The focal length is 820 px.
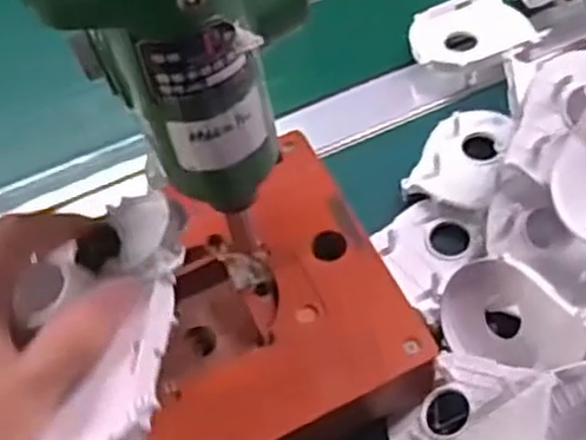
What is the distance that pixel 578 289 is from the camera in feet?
1.38

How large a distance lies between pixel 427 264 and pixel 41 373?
0.770ft

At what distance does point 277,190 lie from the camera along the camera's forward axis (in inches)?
16.48

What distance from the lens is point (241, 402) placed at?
1.209 ft

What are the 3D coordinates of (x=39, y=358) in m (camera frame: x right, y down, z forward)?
(-0.086, 0.048, 0.288)

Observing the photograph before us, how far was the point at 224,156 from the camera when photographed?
28.7cm

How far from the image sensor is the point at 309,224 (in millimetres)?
407

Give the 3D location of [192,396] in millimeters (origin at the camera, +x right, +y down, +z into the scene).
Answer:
(-44, 80, 368)

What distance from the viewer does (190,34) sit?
23.9cm

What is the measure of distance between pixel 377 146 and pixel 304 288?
199 millimetres

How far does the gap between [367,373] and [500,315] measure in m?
0.09

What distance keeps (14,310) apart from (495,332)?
9.47 inches

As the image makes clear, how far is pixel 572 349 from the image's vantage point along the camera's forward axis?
38.9cm

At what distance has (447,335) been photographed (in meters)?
0.43

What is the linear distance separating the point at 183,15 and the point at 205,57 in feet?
0.06

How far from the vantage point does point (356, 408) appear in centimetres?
42.3

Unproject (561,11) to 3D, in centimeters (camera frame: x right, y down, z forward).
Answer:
(18.1, -14.0, 54.6)
